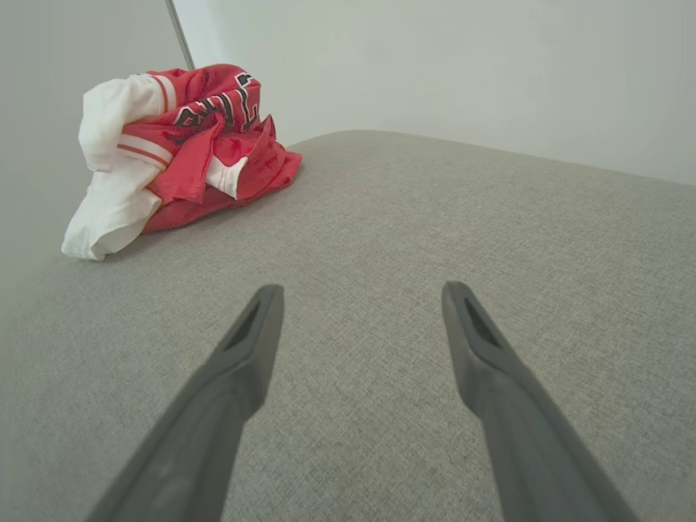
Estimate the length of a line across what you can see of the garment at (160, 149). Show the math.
Physical size ≈ 13.3 cm
Edges: (132, 76), (188, 222)
Size in the image = sqrt((188 - 132)^2 + (222 - 76)^2) = 156 px
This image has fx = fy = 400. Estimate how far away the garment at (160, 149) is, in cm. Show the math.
Depth = focal length * physical size / size in the image = 400 * 13.3 / 156 = 34.1 cm
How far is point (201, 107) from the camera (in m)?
0.347
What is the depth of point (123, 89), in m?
0.322
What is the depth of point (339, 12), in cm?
67.2
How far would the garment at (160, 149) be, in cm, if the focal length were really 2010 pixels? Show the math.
Depth = focal length * physical size / size in the image = 2010 * 13.3 / 156 = 171.4 cm
